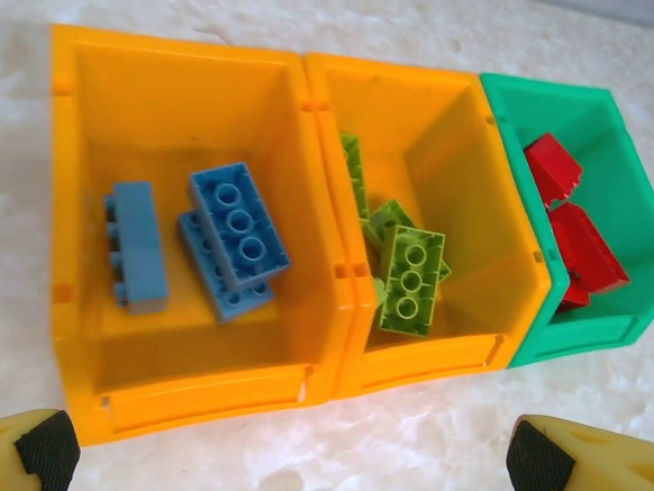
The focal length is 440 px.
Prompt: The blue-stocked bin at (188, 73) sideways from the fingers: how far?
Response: 52 millimeters to the left

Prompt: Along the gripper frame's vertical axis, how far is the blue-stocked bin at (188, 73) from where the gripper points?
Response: 65 millimeters up

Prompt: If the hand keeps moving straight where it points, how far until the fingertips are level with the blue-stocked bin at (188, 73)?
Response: 175 millimeters

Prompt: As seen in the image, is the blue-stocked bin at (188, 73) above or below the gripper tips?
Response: above

